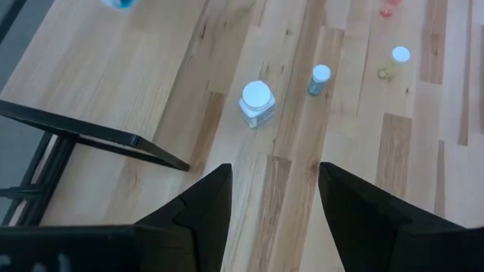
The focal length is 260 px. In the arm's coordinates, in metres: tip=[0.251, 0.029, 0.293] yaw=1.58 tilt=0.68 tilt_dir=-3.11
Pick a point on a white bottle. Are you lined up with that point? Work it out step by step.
White bottle: at (257, 102)
Where the gripper would land if lowered straight down: (263, 208)
Gap right in the image ≈ -0.007 m
Gap up in the image ≈ 0.136 m
Image right, in the arm's axes = (cos(yaw), sin(yaw)) = (cos(1.58), sin(1.58)) = (-0.009, 1.000)
Image up, in the arm's axes = (-sin(yaw), cos(yaw)) = (-1.000, -0.009)
Move = gap right × image right + gap up × image up = -0.007 × (-0.009, 1.000) + 0.136 × (-1.000, -0.009) = (-0.136, -0.008) m
New position = tip + move = (0.251, 0.029) + (-0.136, -0.008) = (0.115, 0.021) m
Distance to move = √((-0.136)² + (-0.008)²) = 0.136 m
Lined up (within 0.02 m)? 0.136 ≥ 0.02, so no
